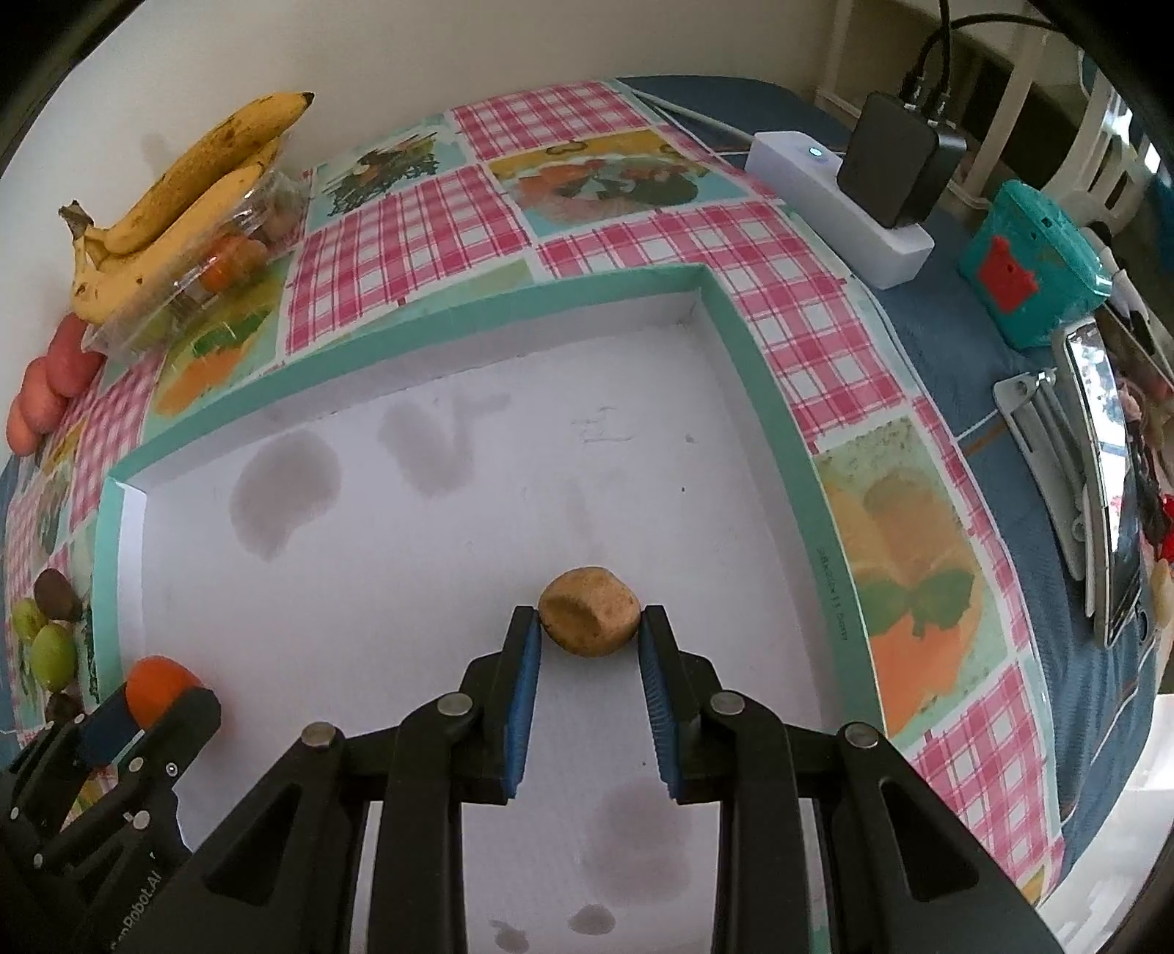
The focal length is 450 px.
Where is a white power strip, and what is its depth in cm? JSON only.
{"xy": [837, 213], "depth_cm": 16.7}
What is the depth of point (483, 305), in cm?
13.6
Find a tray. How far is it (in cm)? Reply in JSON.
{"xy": [514, 301], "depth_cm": 13.7}
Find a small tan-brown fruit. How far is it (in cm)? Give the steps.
Position in the image: (589, 621)
Edge pixels: (555, 579), (623, 647)
Size in the image = sqrt((623 - 555)^2 + (647 - 579)^2) = 96 px
Real size ≈ 2.5 cm
Depth = focal length * real size / size in the image = 450 * 2.5 / 96 = 11.7 cm
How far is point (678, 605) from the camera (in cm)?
13.1
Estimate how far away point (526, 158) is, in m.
0.216
